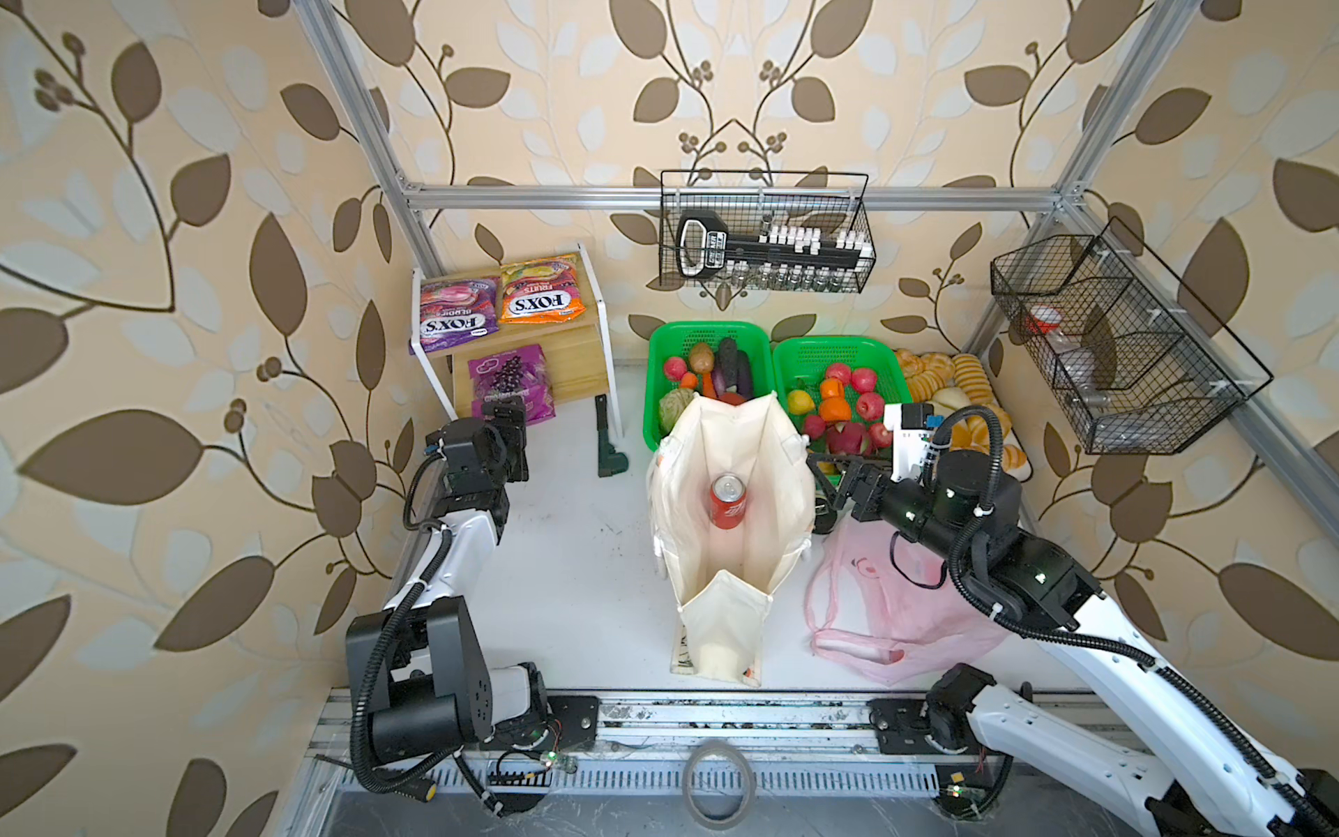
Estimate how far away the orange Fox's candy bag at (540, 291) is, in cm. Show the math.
Physical span: about 12.4 cm
Edges: (501, 296), (578, 286)
Span in the image = sqrt((578 - 501)^2 + (296 - 286)^2) = 78 px
Focal length: about 510 px
Distance = focal length * physical span / span in the image = 510 * 12.4 / 78 = 81.1 cm
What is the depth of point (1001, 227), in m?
1.002
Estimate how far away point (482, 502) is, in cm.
63.1
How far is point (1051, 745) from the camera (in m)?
0.551
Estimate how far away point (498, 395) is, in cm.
87.4
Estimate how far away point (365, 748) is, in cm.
41.0
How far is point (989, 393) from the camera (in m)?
1.130
